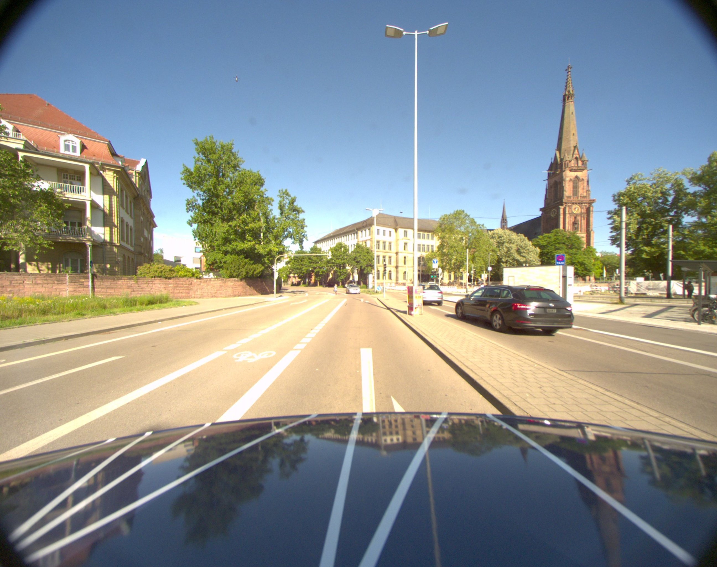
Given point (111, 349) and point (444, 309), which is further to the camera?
point (444, 309)

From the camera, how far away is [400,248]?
261ft

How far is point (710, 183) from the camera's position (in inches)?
1482

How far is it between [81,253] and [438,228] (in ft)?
216

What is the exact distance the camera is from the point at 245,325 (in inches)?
426

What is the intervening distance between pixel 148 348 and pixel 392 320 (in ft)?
28.0

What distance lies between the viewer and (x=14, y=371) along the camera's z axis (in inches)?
213

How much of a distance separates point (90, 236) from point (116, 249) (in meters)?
3.50

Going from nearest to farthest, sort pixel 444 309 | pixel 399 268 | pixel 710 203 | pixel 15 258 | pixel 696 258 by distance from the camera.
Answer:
pixel 444 309
pixel 15 258
pixel 710 203
pixel 696 258
pixel 399 268

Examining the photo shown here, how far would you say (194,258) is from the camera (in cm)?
7787

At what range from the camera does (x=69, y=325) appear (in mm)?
10322

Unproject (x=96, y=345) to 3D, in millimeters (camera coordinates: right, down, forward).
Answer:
(-8143, 1817, 7769)

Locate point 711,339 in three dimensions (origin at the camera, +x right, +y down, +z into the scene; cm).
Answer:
(1050, 160, 753)

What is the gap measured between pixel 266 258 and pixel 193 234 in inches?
432

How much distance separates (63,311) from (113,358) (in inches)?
394

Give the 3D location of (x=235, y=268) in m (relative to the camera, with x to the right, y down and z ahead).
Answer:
(-14.84, -2.14, 30.04)

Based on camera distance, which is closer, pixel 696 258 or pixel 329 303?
pixel 329 303

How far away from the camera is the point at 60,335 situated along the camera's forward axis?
8.66 meters

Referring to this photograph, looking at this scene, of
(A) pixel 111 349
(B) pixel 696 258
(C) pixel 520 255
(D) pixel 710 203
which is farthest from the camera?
(C) pixel 520 255

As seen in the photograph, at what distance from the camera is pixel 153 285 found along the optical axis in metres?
23.1

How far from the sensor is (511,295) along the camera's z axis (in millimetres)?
7592

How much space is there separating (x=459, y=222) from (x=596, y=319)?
56640 millimetres

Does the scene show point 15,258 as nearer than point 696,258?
Yes
